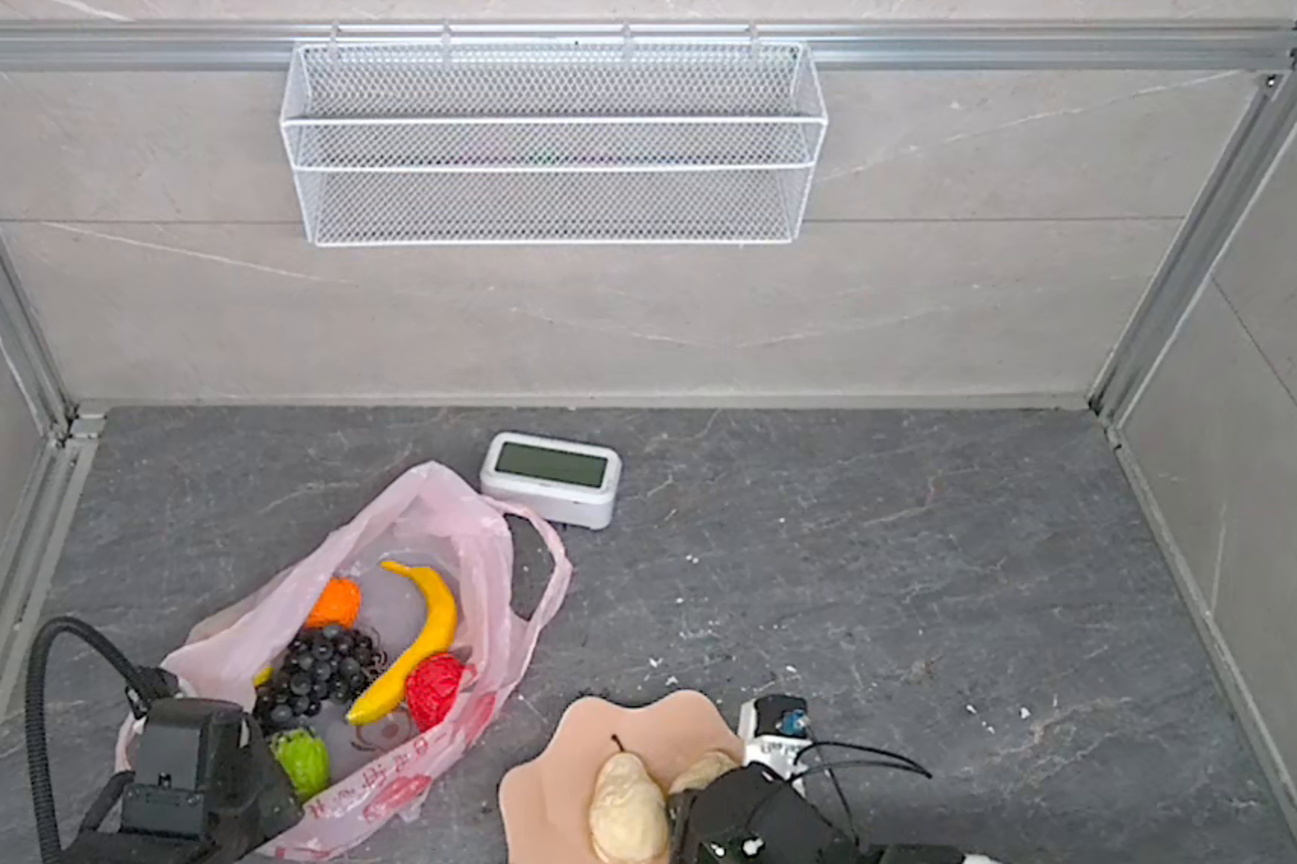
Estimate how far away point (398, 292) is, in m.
1.169
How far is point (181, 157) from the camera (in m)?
1.036
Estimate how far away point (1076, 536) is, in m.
1.123
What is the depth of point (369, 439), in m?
1.203
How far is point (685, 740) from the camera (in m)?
0.930
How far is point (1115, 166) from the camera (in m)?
1.041
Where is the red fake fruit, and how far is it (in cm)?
(429, 684), 93.3 cm
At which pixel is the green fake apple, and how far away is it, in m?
(306, 758), 0.895 m
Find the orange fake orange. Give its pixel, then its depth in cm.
(339, 605), 100.6 cm
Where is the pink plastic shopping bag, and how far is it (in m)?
(500, 574), 0.949 m
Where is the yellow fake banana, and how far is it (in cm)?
(429, 644), 100.0 cm
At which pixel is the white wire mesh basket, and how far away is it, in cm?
(451, 155), 102.6 cm
